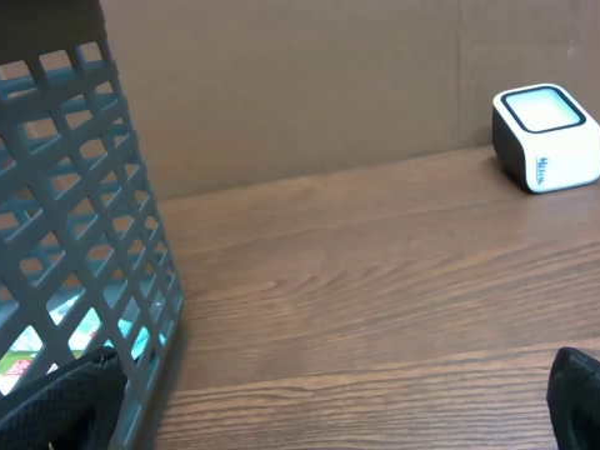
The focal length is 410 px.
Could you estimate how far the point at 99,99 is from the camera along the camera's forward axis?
249 mm

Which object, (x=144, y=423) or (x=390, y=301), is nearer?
(x=144, y=423)

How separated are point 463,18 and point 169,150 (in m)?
0.465

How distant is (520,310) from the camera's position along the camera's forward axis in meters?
0.306

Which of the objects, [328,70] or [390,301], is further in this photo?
[328,70]

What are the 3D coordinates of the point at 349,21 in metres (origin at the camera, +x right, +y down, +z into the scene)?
(0.066, -0.269, 0.533)

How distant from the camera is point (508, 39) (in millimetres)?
520

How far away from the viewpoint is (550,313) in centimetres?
29.7

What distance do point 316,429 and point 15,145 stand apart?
229 millimetres

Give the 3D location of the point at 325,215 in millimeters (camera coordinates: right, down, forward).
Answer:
(33, -12, 509)

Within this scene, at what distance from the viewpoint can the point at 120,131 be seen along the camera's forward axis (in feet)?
0.896

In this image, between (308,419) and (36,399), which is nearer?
(36,399)

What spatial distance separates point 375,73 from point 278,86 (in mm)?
139

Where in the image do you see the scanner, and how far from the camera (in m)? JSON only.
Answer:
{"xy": [550, 138], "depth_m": 0.422}

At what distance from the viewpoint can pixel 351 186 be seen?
56.4 cm

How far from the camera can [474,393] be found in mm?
258

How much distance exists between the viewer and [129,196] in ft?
0.883

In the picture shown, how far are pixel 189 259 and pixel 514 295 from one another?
0.351 m
